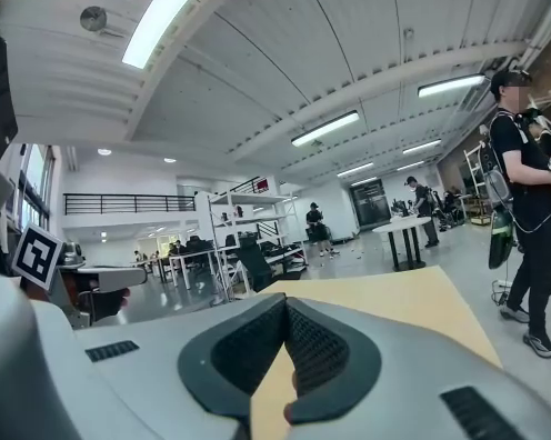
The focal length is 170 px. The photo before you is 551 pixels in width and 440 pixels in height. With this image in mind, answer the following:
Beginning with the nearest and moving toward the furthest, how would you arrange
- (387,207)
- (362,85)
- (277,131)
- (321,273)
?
1. (362,85)
2. (277,131)
3. (321,273)
4. (387,207)

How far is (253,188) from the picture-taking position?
758.6 cm

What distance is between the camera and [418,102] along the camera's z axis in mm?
2072

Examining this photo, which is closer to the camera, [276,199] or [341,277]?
[341,277]

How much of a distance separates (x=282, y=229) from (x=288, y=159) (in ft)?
5.72

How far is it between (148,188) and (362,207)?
28.089ft

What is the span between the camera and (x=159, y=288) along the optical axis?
3.56m

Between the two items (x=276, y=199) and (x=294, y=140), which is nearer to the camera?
(x=294, y=140)

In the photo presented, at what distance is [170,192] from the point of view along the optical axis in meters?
7.23

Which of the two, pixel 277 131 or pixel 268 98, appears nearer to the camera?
pixel 268 98

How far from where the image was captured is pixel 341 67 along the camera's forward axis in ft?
4.83

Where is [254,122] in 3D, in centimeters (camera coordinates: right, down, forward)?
(-33.8, -150.1, 238.3)

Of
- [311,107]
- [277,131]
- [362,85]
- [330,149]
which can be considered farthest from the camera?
[330,149]

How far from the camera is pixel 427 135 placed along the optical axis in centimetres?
327.8

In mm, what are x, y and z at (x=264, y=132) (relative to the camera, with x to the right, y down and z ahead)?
(-195, -1461, 2628)

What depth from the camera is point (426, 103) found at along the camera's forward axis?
81.76 inches

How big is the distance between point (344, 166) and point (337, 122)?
3034 mm

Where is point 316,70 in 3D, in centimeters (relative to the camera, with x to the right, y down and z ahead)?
(44.2, -175.5, 153.0)

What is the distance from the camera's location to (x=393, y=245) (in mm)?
2387

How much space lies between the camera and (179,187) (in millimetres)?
7627

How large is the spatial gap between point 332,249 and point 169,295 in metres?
4.37

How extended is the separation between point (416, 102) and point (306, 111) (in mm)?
2210

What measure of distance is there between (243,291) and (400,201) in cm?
510.7
